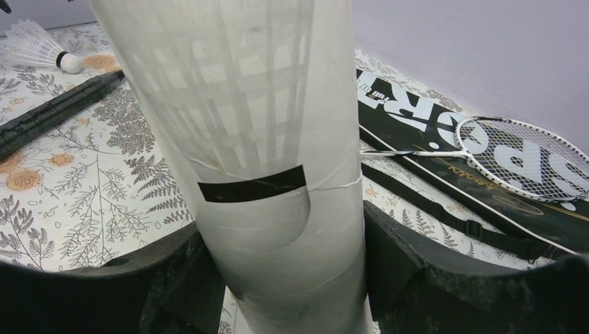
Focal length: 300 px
The fingertips would draw even with the thin black strap at 526,248 after a forward move of 8 centimeters.
Relative to the gripper, the thin black strap at 526,248 is on the right.
